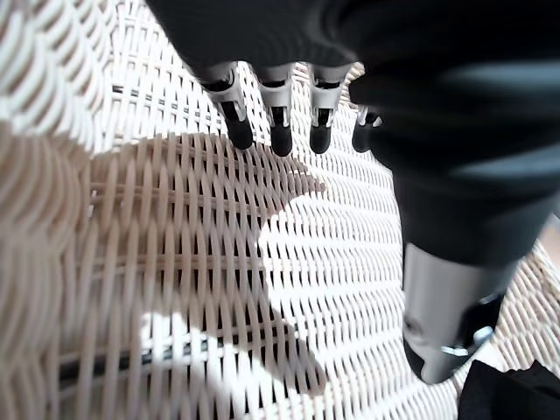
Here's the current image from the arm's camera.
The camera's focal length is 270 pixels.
[request] In this image, which is closer: the spot at pixel (115, 49) or the spot at pixel (430, 402)?
[reply] Looks like the spot at pixel (115, 49).
[request] In this image, which is closer: the spot at pixel (311, 368) or the spot at pixel (428, 404)?
[reply] Looks like the spot at pixel (311, 368).
[request] In this image, which is closer: the spot at pixel (28, 304) or the spot at pixel (309, 183)?
[reply] Looks like the spot at pixel (28, 304).
[request] distance camera the spot at pixel (279, 150)
Answer in mm.
[reply] Estimated at 151mm.
[request] What's the straight distance from the spot at pixel (279, 150) over to the spot at pixel (28, 304)? Answer in mm.
[reply] Straight line: 120mm.
